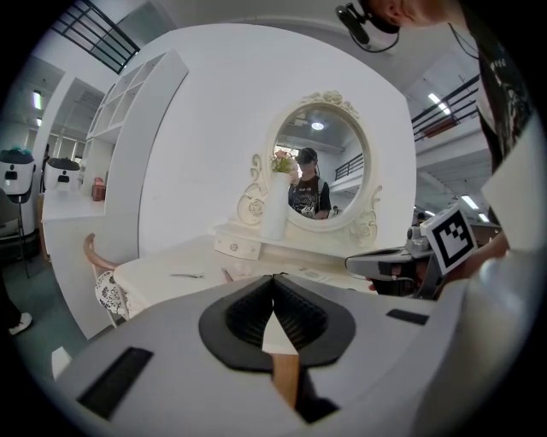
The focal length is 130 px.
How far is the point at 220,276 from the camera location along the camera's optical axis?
0.995ft

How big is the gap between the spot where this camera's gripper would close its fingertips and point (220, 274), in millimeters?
271

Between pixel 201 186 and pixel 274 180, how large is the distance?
0.377 meters

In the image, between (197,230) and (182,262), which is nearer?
(182,262)

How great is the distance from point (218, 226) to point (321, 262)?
0.466 m

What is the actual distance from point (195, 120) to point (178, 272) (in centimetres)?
77.3

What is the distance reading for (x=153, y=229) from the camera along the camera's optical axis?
24.45 inches

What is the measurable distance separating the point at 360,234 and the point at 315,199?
0.880 ft

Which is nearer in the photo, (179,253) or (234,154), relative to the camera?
(179,253)

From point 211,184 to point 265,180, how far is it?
265mm

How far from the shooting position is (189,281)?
25.0 centimetres

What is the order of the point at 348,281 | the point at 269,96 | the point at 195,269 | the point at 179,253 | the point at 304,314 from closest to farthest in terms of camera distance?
the point at 304,314 → the point at 195,269 → the point at 179,253 → the point at 348,281 → the point at 269,96

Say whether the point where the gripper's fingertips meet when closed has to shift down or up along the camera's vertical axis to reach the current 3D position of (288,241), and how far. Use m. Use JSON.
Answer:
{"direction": "down", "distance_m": 0.045}

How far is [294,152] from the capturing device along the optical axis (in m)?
0.545

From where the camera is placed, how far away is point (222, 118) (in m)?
0.550

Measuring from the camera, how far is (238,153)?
1.796 ft

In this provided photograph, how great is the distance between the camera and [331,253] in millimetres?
439

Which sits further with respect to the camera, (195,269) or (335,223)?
(335,223)

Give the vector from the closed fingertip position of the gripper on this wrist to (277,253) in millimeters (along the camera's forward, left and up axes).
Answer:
(437, -13, -110)

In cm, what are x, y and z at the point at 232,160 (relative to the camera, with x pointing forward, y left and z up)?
(55.2, 18.2, 25.7)

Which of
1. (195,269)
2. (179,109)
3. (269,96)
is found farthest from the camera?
(179,109)

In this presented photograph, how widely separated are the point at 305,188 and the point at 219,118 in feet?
1.892

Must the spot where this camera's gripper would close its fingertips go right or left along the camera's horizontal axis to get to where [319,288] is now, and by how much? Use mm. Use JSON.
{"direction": "right", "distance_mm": 25}

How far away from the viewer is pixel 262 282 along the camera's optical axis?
0.307 feet

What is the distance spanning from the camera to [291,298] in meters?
0.078

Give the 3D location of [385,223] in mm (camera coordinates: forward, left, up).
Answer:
(528, -573, -38)

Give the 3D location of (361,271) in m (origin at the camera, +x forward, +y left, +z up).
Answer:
(0.138, -0.115, -0.072)
